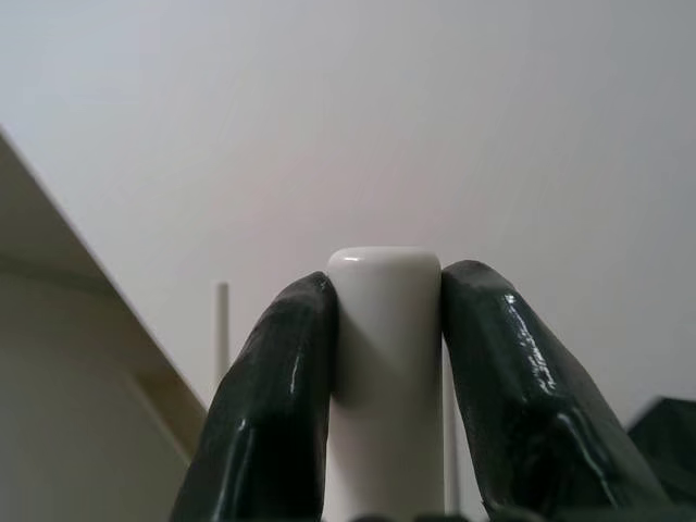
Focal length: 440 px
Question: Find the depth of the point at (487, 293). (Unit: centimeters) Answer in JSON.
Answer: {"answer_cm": 7.7}

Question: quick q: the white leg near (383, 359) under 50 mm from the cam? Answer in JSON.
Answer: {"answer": false}

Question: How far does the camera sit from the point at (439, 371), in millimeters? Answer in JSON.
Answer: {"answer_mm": 97}

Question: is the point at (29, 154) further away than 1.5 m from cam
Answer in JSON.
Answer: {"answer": false}

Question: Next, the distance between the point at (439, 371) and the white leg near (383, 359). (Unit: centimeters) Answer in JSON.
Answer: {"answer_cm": 1.6}

